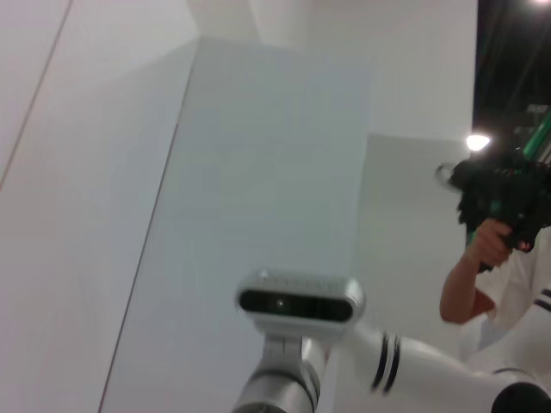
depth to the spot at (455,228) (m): 1.9
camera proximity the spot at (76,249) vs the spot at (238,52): spot at (76,249)
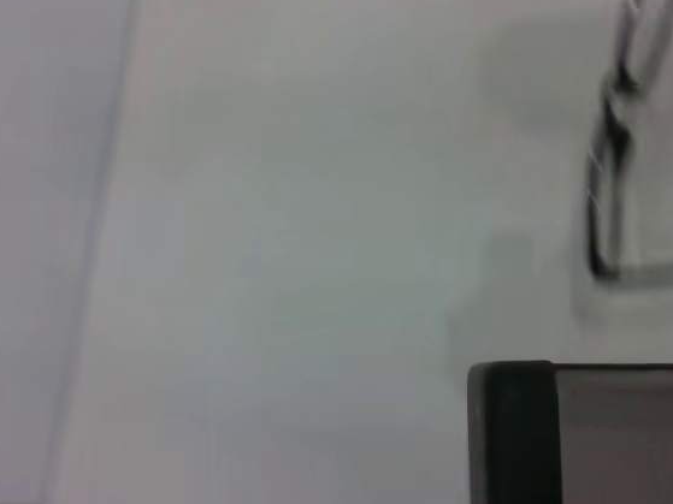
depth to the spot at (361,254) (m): 0.4
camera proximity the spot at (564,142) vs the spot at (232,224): spot at (564,142)
